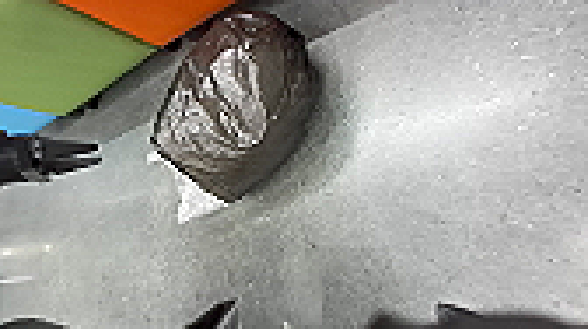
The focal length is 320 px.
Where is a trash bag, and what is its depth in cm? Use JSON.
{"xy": [236, 110], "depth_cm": 52.7}
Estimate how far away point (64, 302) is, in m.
1.185
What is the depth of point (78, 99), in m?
1.057
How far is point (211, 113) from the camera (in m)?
0.540
